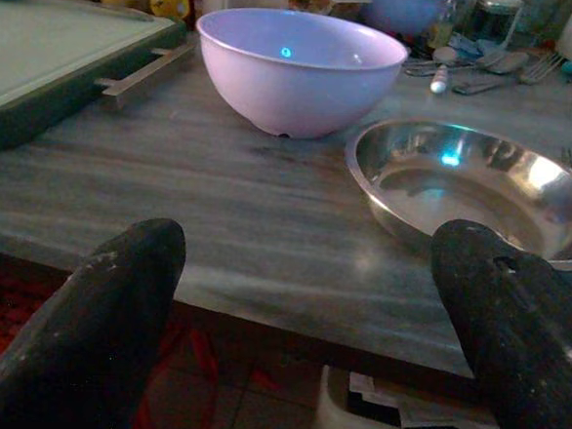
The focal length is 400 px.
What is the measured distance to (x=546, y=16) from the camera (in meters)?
0.615

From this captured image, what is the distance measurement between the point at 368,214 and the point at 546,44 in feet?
2.018

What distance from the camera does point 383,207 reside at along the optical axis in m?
0.176

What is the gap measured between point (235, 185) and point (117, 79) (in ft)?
0.533

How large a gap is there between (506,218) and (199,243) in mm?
172

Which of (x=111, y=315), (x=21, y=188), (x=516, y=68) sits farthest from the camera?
(x=516, y=68)

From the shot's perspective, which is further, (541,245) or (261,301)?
(541,245)

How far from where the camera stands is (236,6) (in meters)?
0.378

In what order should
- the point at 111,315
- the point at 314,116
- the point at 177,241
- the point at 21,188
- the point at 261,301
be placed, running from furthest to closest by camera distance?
the point at 314,116 > the point at 21,188 > the point at 261,301 > the point at 177,241 > the point at 111,315

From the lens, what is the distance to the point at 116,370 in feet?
0.217

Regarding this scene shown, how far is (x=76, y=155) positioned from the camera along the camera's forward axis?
0.228 m

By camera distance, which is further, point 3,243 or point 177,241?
point 3,243

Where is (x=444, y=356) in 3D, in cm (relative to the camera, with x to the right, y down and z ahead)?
(6.4, 5.8, 15.8)

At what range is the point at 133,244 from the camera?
8.1cm

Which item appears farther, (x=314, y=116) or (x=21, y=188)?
(x=314, y=116)

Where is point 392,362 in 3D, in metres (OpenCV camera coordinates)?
(0.045, 0.061, 0.162)

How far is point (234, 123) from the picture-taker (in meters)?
0.284

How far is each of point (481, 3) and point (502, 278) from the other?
0.623 meters

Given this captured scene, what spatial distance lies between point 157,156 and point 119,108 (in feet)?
0.195

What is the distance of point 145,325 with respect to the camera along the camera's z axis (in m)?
0.077

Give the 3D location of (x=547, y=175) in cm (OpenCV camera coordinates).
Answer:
(15.5, -2.3, 23.2)

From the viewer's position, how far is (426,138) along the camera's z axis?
256 mm

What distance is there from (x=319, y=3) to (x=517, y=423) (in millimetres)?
490
